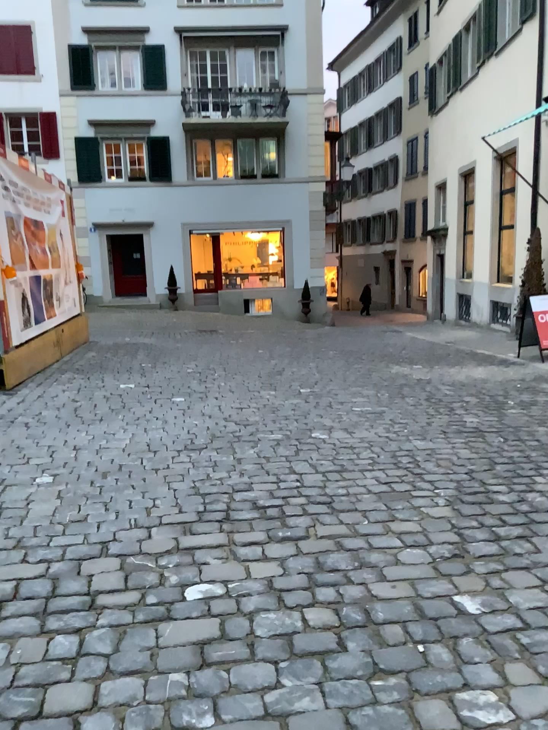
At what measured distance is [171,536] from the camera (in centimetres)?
283

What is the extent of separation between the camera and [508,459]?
395cm

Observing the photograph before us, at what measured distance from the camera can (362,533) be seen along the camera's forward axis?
2.87 metres

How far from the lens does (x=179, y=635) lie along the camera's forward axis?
6.80 ft

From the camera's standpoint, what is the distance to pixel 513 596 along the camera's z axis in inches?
91.5

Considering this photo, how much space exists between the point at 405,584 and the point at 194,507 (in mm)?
1209

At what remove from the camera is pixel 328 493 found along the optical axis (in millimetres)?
3379

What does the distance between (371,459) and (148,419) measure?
1.89 metres

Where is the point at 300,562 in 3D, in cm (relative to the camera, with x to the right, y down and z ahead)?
(11, 88, 258)

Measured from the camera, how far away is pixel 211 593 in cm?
234

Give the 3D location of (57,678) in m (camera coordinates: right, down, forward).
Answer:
(-0.66, 0.99, 1.86)

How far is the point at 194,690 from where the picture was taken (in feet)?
6.00

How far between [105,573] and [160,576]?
0.23 meters

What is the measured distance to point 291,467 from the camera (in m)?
3.79

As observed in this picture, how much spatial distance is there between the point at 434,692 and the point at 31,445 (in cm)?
331

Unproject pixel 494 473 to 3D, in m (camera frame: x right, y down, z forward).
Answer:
(1.35, 0.71, 3.69)

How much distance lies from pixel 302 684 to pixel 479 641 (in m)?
0.64

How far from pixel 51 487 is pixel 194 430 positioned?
133 centimetres
